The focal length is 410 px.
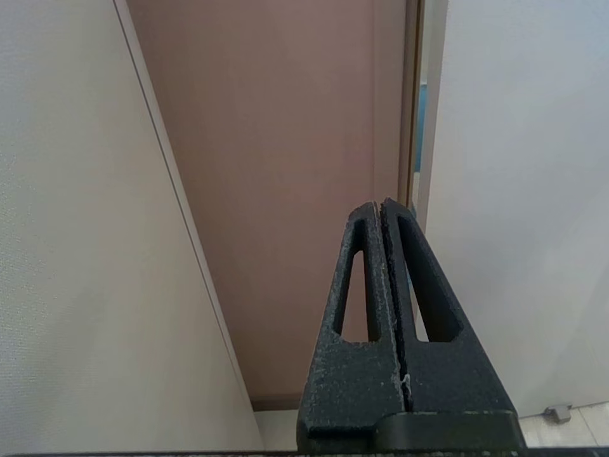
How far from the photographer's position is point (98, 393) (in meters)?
0.320

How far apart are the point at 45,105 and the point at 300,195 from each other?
379 mm

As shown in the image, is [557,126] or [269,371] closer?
[557,126]

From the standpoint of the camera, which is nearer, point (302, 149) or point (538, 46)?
point (538, 46)

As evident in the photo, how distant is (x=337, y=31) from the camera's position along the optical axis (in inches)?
19.61

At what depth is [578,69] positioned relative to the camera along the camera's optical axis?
1.359 feet

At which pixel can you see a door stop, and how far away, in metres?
[557, 414], 0.781 metres

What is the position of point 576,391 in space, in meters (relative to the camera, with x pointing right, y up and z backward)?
(0.558, -0.335, -0.792)

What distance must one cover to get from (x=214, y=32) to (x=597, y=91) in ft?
1.462

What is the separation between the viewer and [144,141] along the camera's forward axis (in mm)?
439

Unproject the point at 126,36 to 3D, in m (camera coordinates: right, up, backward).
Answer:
(-0.173, 0.188, -0.424)

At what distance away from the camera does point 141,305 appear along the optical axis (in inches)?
15.71

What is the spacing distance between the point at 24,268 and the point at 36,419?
90 millimetres

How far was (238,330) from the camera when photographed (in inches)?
32.47

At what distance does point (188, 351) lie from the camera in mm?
509

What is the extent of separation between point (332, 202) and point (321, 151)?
0.085 meters

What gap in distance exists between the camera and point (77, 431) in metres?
0.292

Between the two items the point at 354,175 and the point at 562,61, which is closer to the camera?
the point at 562,61
